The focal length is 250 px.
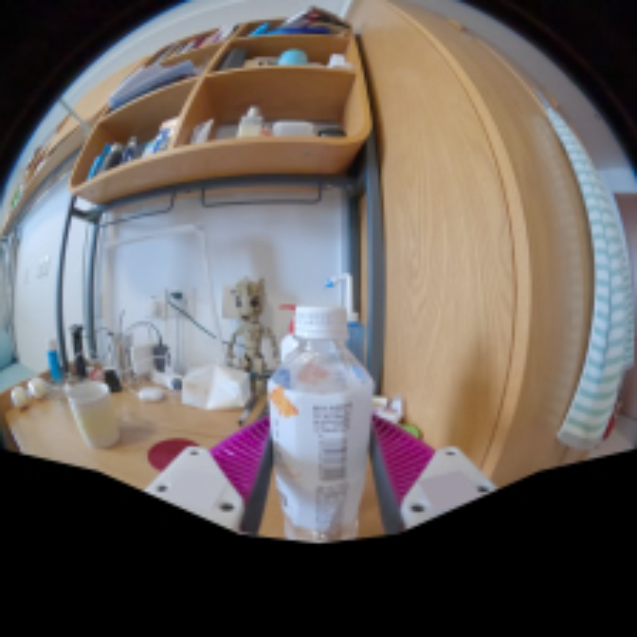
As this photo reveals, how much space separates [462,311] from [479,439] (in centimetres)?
14.3

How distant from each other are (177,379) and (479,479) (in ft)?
1.830

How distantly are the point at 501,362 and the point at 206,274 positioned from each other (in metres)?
0.598

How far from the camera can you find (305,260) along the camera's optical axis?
0.641m

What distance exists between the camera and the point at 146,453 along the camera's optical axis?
23.8 centimetres

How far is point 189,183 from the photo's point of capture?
1.544ft

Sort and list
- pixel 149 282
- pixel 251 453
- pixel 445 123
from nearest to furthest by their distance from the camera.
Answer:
pixel 251 453 → pixel 445 123 → pixel 149 282

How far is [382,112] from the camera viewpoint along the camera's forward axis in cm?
38.2

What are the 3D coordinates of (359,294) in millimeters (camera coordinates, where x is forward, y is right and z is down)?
(627, 101, -58)

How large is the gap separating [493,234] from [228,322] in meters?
0.591

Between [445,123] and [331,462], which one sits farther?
[445,123]

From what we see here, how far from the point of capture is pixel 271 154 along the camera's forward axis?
41.5cm

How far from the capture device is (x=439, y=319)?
29.1 centimetres

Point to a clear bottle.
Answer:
(319, 427)

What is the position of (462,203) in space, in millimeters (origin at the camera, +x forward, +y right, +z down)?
(224, 160, -128)

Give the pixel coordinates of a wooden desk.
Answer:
(126, 459)

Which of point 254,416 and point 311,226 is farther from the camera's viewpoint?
point 311,226

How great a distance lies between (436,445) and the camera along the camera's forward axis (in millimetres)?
274

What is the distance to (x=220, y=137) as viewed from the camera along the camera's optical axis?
0.562m
